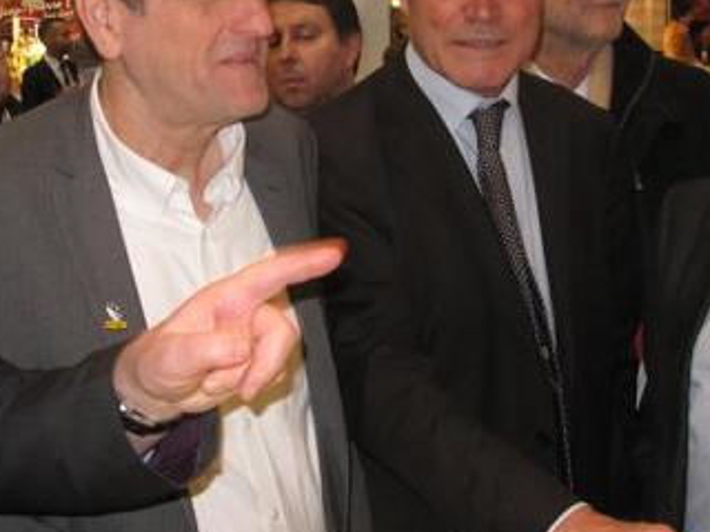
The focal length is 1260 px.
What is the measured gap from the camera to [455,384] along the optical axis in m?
2.28

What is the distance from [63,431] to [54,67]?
29.6 feet

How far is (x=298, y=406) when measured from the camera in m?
2.12

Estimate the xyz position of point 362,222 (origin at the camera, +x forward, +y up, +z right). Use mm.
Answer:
(2281, 79, 13)

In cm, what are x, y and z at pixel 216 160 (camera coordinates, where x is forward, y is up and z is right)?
(216, 18, -24)

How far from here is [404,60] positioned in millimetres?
2468

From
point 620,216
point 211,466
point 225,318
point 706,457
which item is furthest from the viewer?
point 620,216

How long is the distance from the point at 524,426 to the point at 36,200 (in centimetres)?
96

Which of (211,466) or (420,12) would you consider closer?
(211,466)

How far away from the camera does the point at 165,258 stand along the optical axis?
6.72 feet

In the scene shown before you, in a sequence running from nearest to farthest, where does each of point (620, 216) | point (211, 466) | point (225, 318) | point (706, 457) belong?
point (225, 318)
point (211, 466)
point (706, 457)
point (620, 216)

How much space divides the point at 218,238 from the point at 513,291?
0.56 m

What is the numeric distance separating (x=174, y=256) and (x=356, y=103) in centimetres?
55

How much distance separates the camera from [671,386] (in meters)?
2.33

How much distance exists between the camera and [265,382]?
144 centimetres

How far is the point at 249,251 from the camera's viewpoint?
2130 mm

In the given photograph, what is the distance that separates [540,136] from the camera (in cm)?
251

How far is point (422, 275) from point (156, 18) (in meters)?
0.67

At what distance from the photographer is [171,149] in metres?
2.07

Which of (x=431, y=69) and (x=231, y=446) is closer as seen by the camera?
(x=231, y=446)

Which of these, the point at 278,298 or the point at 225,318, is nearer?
the point at 225,318

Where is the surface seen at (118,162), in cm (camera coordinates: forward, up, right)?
(206, 17, -39)

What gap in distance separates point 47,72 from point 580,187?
8150mm
